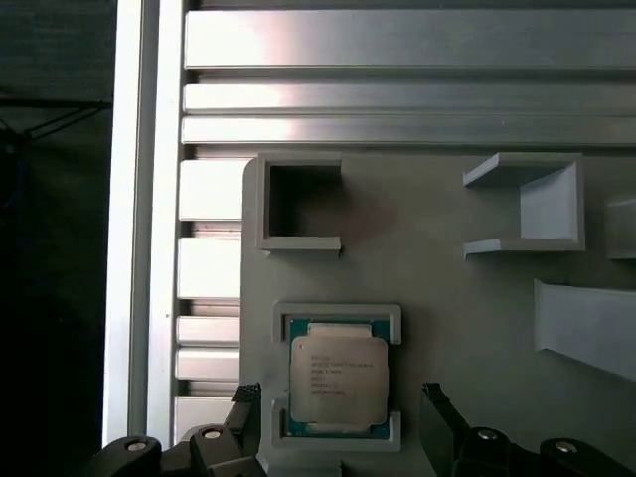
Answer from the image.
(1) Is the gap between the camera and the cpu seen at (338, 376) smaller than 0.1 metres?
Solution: No
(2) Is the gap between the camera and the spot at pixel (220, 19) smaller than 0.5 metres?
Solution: Yes
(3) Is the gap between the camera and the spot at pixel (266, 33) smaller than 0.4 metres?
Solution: Yes
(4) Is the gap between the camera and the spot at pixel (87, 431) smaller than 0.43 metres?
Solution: No
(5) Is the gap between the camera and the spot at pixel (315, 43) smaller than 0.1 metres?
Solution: No
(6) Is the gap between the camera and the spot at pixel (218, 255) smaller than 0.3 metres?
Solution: Yes
